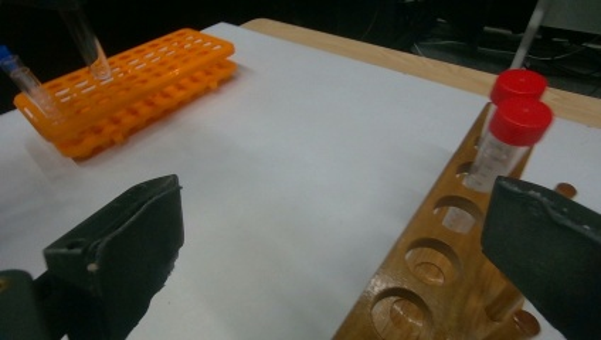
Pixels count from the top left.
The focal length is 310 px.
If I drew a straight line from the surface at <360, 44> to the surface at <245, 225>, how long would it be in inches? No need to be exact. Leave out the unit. 16
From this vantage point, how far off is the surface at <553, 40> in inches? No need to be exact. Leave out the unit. 65
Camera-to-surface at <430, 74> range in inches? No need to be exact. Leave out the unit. 17
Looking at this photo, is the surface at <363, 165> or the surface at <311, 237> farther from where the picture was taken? surface at <363, 165>
